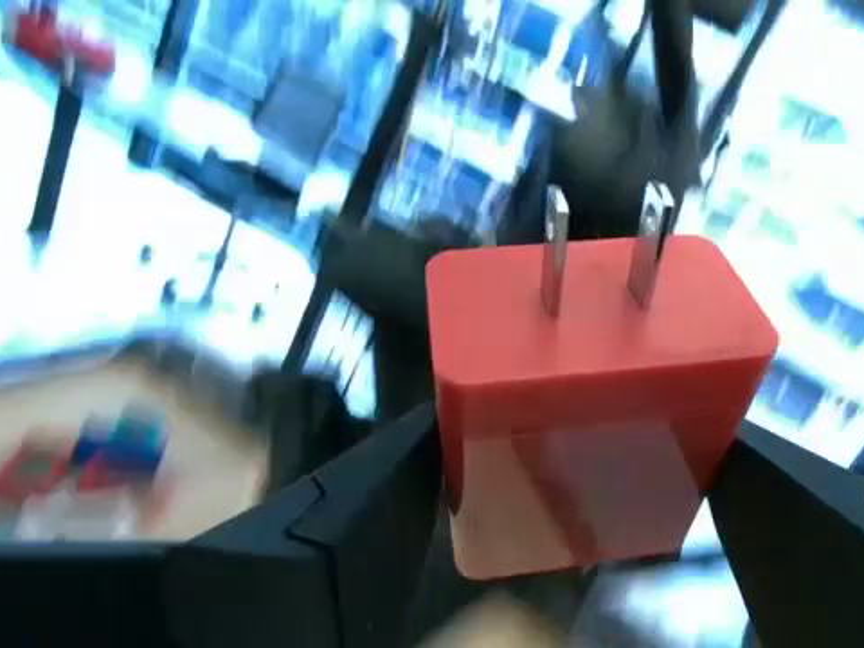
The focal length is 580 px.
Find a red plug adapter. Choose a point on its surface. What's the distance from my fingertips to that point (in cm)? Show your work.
Where the fingertips would meet: at (570, 431), depth ≈ 11.0 cm
Red plug adapter: at (593, 396), depth ≈ 7.7 cm
Ahead = object depth - fingertip depth = 7.7 - 11.0 = -3.3 cm
Right of the fingertips ≈ 0.0 cm
Down from the fingertips ≈ -1.0 cm
Total distance = sqrt(ahead^2 + right^2 + down^2) = sqrt((-3.3)^2 + 0.0^2 + (-1.0)^2) = 3.4 cm
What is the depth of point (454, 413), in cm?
7.7
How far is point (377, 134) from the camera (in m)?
1.082
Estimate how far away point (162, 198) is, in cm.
291.5
